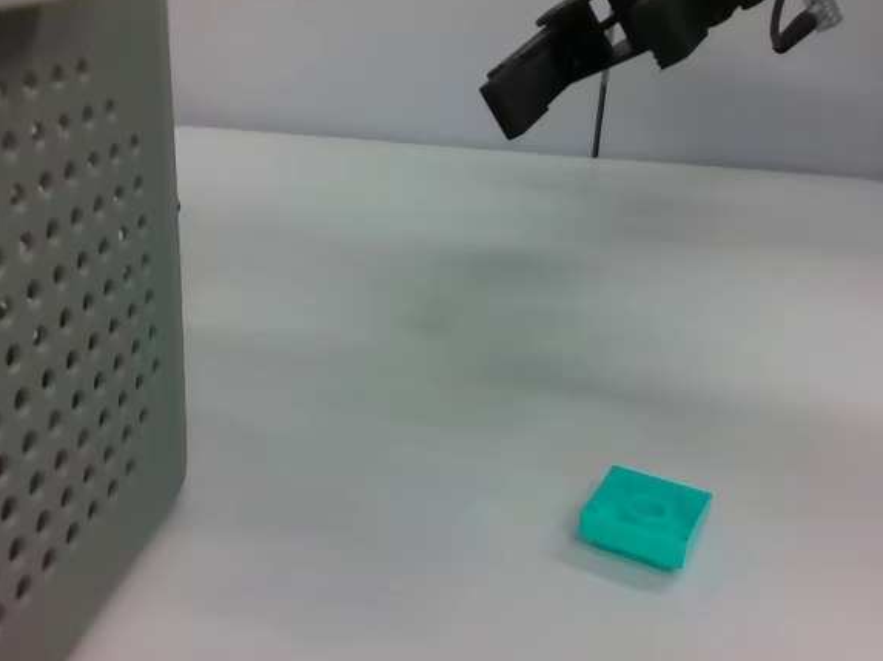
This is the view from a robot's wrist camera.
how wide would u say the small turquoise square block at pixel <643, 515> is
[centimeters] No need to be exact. About 3cm
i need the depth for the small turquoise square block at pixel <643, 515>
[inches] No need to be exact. About 11in
